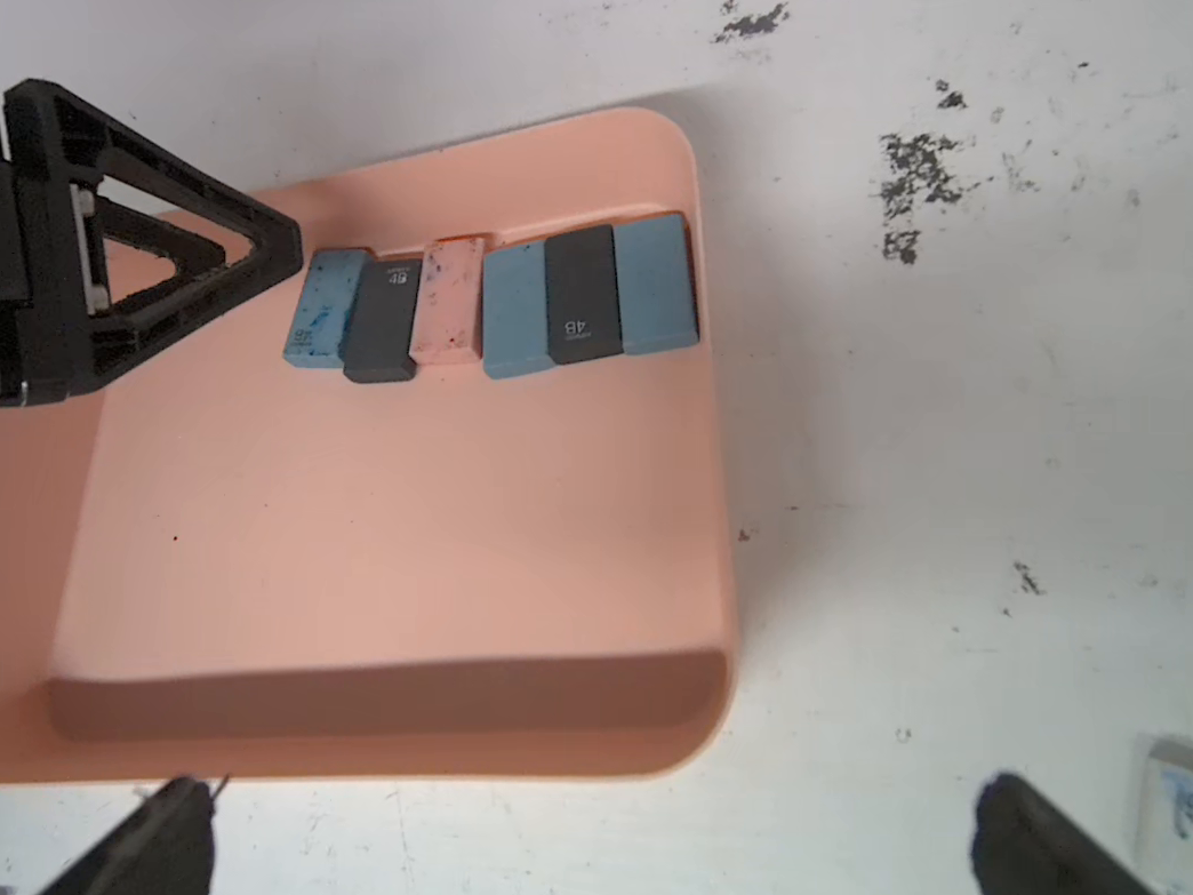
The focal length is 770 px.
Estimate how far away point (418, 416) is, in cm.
28.1
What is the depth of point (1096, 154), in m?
0.247
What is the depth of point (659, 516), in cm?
24.5
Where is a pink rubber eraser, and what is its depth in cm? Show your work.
Pixel: (443, 336)
Endpoints: (444, 364), (450, 240)
Apparent size = √((450 − 444)² + (364 − 240)²) = 124 px
Actual size ≈ 4.6 cm
Distance from the camera = focal length × actual size / apparent size = 770 × 4.6 / 124 = 28.6 cm
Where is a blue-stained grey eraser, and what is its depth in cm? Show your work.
Pixel: (649, 240)
Endpoints: (647, 218), (662, 350)
Apparent size = √((662 − 647)² + (350 − 218)²) = 133 px
Actual size ≈ 4.6 cm
Distance from the camera = focal length × actual size / apparent size = 770 × 4.6 / 133 = 26.6 cm
